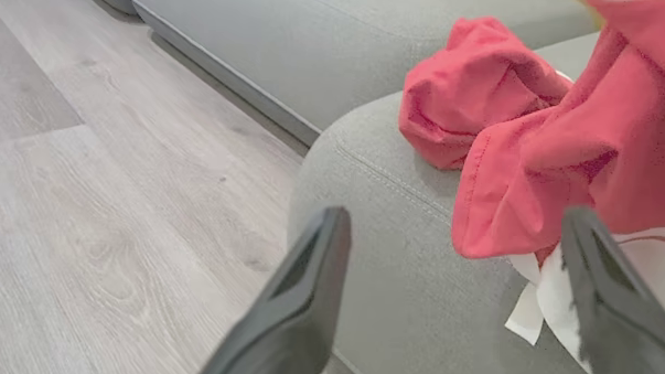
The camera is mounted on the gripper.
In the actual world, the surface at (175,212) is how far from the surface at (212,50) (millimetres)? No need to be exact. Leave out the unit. 475
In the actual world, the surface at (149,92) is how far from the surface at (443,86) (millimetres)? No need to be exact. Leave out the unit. 1148
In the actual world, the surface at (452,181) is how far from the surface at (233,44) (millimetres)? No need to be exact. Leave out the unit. 880
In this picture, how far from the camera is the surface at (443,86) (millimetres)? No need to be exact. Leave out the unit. 412
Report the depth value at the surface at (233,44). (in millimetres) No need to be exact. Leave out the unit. 1222
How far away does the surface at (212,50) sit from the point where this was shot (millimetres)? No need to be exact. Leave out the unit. 1332
